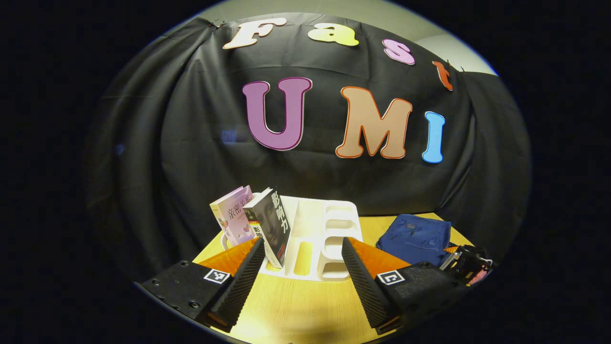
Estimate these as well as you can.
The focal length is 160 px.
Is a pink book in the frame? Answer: Yes.
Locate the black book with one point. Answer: (272, 224)
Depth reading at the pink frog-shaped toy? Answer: I'd need a view that shows the pink frog-shaped toy, and this one doesn't.
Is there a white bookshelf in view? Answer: Yes.
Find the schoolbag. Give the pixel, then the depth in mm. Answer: (415, 236), 386 mm
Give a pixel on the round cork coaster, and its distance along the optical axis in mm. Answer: I can't tell, because I don't see any round cork coaster.
